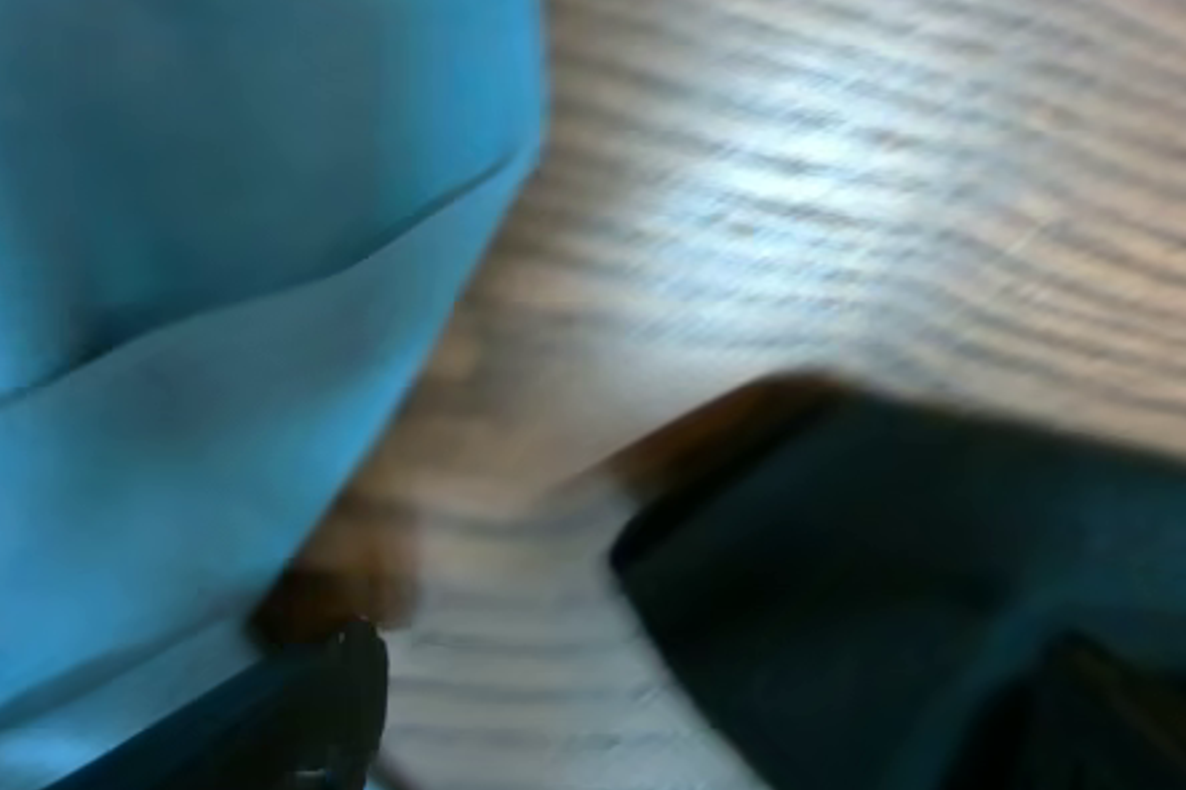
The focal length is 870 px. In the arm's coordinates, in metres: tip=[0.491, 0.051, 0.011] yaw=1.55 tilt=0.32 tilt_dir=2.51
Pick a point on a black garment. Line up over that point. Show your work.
Black garment: at (861, 577)
Spot straight below the gripper: (682, 598)
Error right in the image ≈ 0.024 m
Error up in the image ≈ 0.001 m
Image right, in the arm's axes = (cos(yaw), sin(yaw)) = (cos(1.55), sin(1.55)) = (0.021, 1.000)
Image up, in the arm's axes = (-sin(yaw), cos(yaw)) = (-1.000, 0.021)
Move = error right × image right + error up × image up = 0.024 × (0.021, 1.000) + 0.001 × (-1.000, 0.021) = (0.000, 0.024) m
New position = tip + move = (0.491, 0.051) + (0.000, 0.024) = (0.491, 0.075) m
Distance to move = √(0.000² + 0.024²) = 0.024 m
Lined up before the move (within 0.02 m)? 0.024 ≥ 0.02, so no
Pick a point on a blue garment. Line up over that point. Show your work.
Blue garment: at (204, 65)
Spot straight below the gripper: (682, 598)
Error right in the image ≈ -0.046 m
Error up in the image ≈ 0.062 m
Image right, in the arm's axes = (cos(yaw), sin(yaw)) = (cos(1.55), sin(1.55)) = (0.021, 1.000)
Image up, in the arm's axes = (-sin(yaw), cos(yaw)) = (-1.000, 0.021)
Move = error right × image right + error up × image up = -0.046 × (0.021, 1.000) + 0.062 × (-1.000, 0.021) = (-0.063, -0.045) m
New position = tip + move = (0.491, 0.051) + (-0.063, -0.045) = (0.428, 0.006) m
Distance to move = √((-0.063)² + (-0.045)²) = 0.077 m
Lined up before the move (within 0.02 m)? 0.077 ≥ 0.02, so no
